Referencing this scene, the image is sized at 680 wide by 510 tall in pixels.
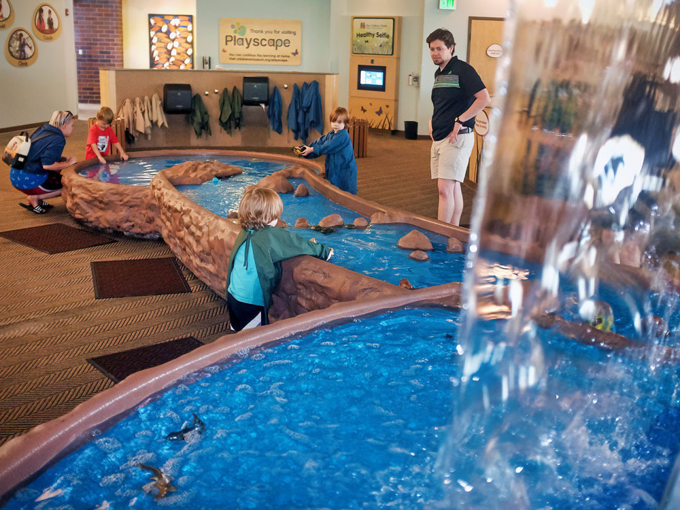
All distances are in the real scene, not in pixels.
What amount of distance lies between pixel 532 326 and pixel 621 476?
1.81 feet

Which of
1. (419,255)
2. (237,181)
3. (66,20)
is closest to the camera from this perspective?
(419,255)

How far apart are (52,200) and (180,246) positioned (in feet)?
9.42

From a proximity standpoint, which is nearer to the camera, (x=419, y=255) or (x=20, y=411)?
(x=20, y=411)

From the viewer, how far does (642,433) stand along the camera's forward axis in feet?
7.59

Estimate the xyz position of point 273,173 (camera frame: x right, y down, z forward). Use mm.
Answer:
(-723, -885, 6977)

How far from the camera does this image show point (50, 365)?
329 centimetres

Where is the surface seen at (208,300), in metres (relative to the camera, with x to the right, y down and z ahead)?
(-0.87, 0.30, 4.27)

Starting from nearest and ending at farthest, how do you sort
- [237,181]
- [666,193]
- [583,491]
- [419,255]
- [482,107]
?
[666,193] → [583,491] → [419,255] → [482,107] → [237,181]

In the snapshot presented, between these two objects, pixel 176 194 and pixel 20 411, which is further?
pixel 176 194

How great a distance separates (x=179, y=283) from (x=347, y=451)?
270 cm

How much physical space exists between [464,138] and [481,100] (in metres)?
0.30

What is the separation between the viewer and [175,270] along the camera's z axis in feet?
15.9

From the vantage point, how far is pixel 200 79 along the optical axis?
10.3 m

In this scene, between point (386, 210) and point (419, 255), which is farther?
point (386, 210)

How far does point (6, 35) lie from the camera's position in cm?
1123

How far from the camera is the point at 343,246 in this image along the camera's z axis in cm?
437

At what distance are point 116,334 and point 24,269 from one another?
4.98ft

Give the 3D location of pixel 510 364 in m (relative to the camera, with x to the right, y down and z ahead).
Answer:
(0.59, 0.38, 2.24)

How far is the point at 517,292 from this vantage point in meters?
1.80

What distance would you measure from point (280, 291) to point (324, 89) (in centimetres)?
754

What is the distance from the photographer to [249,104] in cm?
1055

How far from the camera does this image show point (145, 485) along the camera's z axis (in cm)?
196
